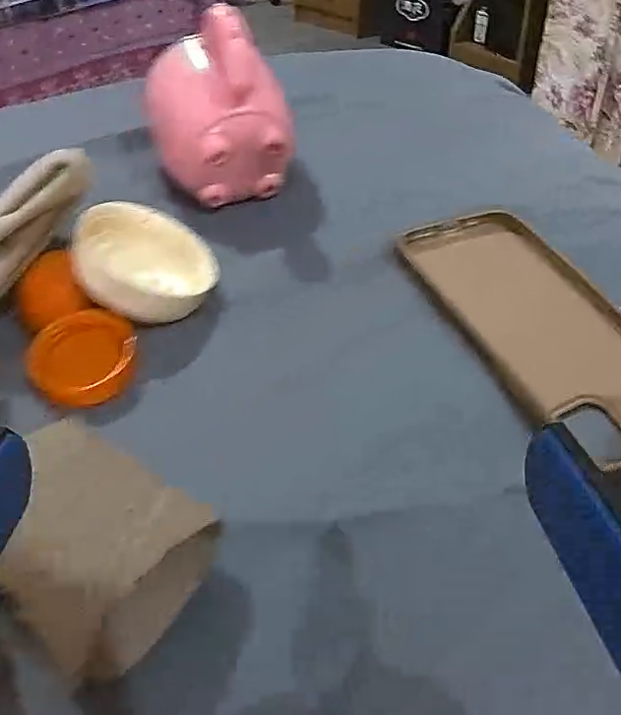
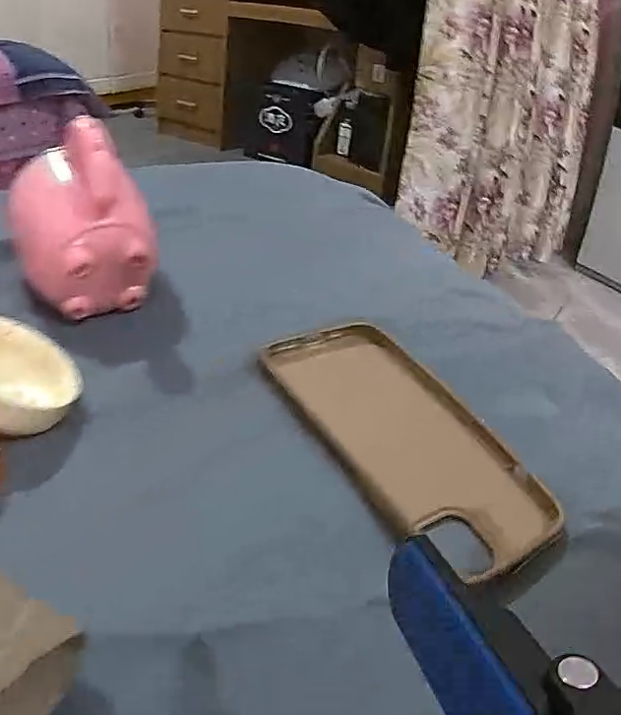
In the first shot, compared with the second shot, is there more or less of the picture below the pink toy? more
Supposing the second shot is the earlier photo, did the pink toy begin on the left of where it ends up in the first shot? yes
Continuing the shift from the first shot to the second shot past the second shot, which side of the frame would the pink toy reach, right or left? left
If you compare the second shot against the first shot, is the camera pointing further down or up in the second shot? up
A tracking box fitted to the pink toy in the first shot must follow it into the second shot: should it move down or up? down
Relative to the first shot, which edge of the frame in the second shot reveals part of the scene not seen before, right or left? right
